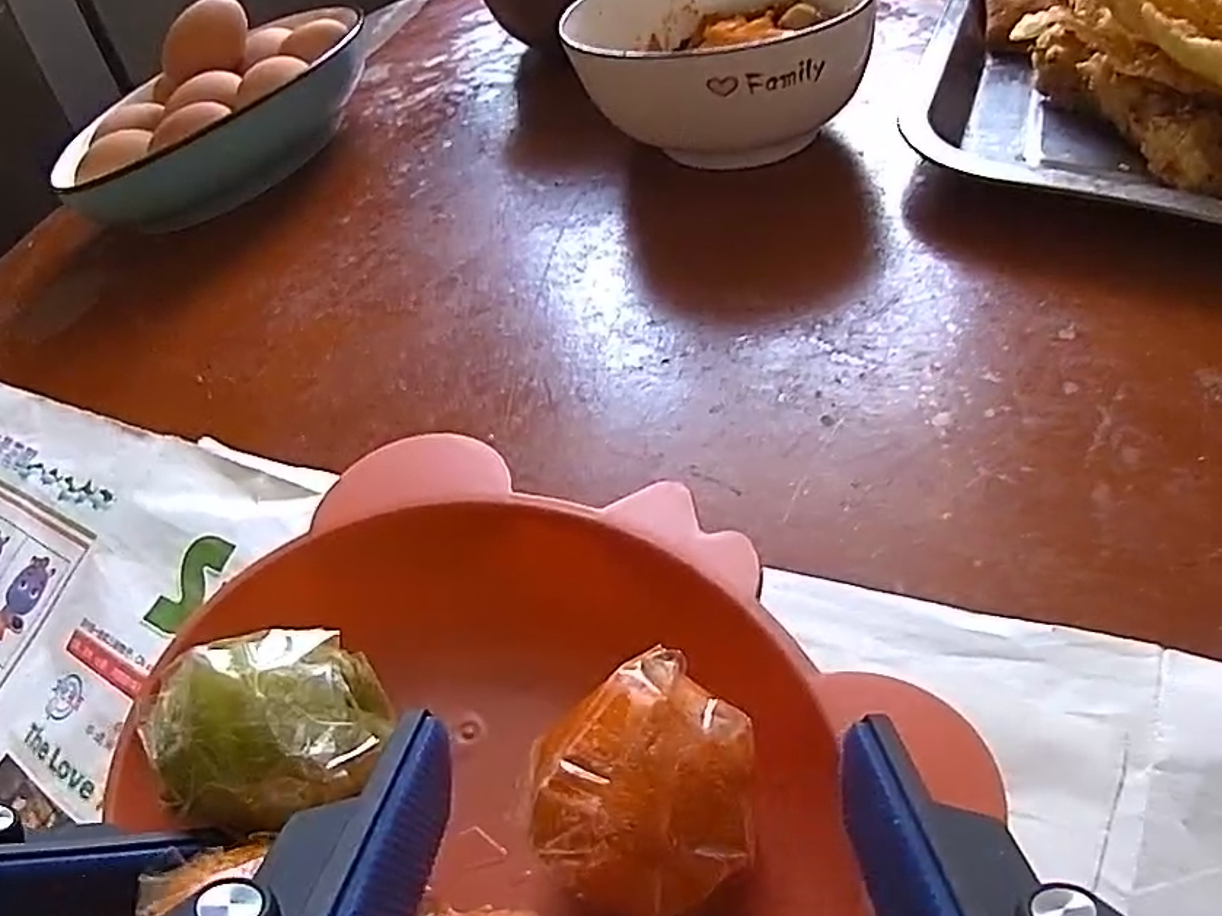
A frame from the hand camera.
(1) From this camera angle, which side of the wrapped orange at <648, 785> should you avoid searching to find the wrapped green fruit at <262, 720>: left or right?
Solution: Right.
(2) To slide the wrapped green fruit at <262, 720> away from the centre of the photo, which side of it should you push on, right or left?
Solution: Right.
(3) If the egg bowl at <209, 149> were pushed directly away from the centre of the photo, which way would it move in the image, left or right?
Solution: Left.
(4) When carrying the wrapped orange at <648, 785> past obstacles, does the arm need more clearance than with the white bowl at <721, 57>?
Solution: No.
